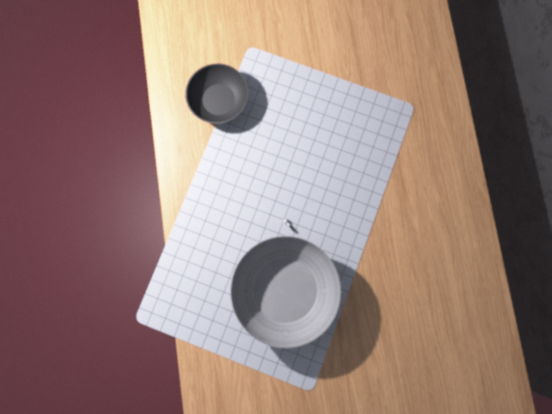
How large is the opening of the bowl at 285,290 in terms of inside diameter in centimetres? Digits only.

17.8

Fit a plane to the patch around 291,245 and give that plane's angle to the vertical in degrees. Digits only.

38

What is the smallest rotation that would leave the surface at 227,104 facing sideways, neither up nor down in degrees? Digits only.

89

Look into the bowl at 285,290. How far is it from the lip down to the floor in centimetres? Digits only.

4.8

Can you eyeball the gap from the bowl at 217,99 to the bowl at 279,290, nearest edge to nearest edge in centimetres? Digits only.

22.2

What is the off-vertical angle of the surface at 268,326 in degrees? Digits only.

47

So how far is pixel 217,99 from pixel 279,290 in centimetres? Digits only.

36.6

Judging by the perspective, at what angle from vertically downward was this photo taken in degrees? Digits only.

8

